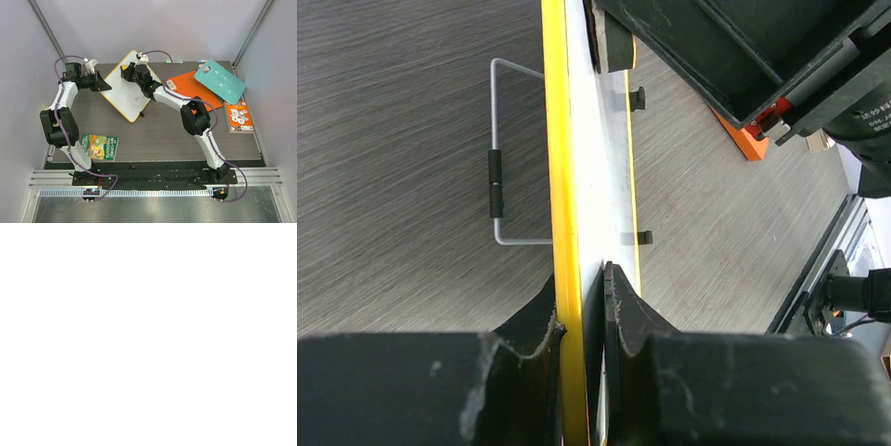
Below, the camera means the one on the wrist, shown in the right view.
> Report the depth difference of pixel (388, 141) with respect to pixel (589, 290). (in inches) Roughly is fine. Leave out the unit.
6
> Pixel (648, 316) — depth, in inches? Roughly is fine. Leave out the unit.
4
> How far away from the viewer does pixel (311, 86) sit, in inches? Roughly is fine. Leave out the unit.
9
> Work out how far pixel (827, 179) is from the camera's viewpoint. (in inches) Roughly is fine. Leave out the unit.
29
> Need depth of pixel (428, 276) from the camera. (in inches) Roughly is fine. Leave out the unit.
11
> Please tell me the depth of pixel (351, 118) as seen from the camera. (in inches) Roughly is fine. Leave out the unit.
10
> How far off is pixel (351, 118) from pixel (311, 86), in inches? Roughly is fine. Leave out the unit.
1
